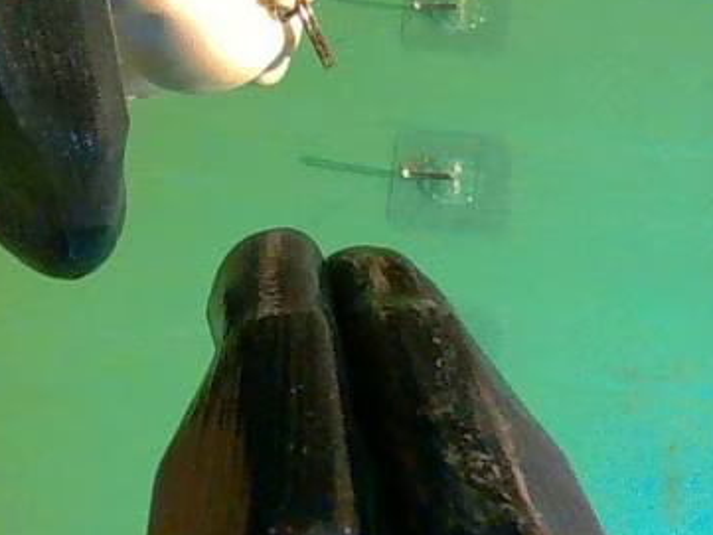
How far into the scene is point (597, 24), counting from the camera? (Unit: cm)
Maybe 42.7 cm.
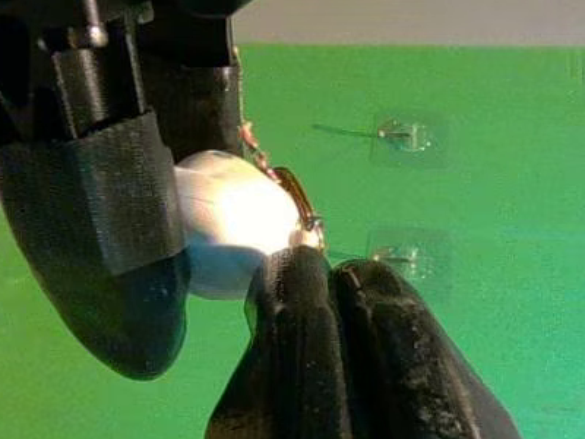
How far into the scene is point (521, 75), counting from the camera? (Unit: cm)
Maybe 46.8 cm.
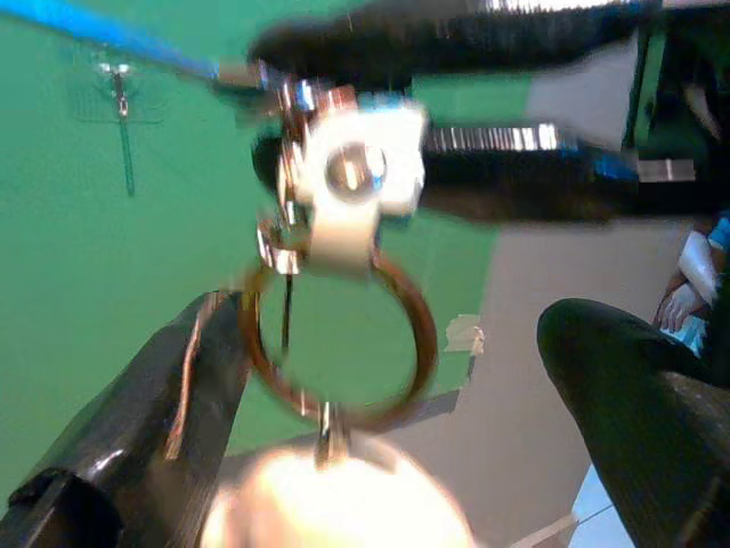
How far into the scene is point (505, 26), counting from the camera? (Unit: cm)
Maybe 7.1 cm.
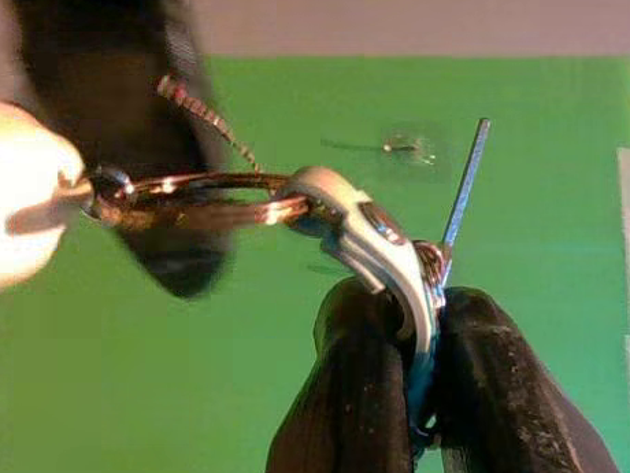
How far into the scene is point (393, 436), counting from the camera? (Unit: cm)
Maybe 6.0 cm.
